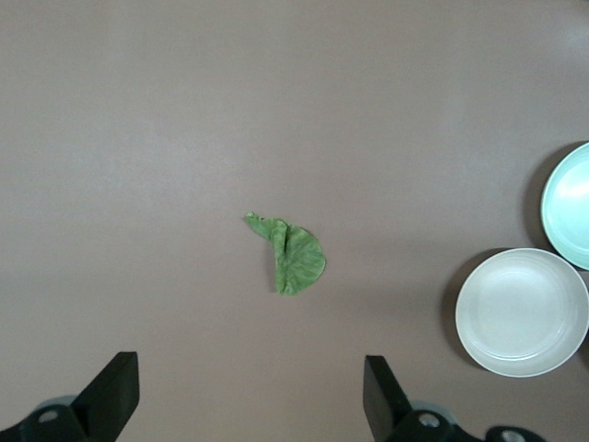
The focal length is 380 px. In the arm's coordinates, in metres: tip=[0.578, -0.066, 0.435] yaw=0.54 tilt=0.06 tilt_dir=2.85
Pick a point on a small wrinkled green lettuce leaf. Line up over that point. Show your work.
Small wrinkled green lettuce leaf: at (299, 260)
Going straight down, the gripper lands at: (281, 257)
Gap right in the picture ≈ 0.028 m
Gap up in the picture ≈ -0.005 m
Picture right, in the arm's axes = (cos(yaw), sin(yaw)) = (cos(0.54), sin(0.54)) = (0.858, 0.514)
Picture up, in the arm's axes = (-sin(yaw), cos(yaw)) = (-0.514, 0.858)
Move = gap right × picture right + gap up × picture up = 0.028 × (0.858, 0.514) + (-0.005) × (-0.514, 0.858) = (0.027, 0.010) m
Goal = tip + move = (0.578, -0.066) + (0.027, 0.010) = (0.605, -0.056) m
Length of the move = √(0.027² + 0.010²) = 0.029 m
Lined up already (within 0.02 m)? 0.029 ≥ 0.02, so no
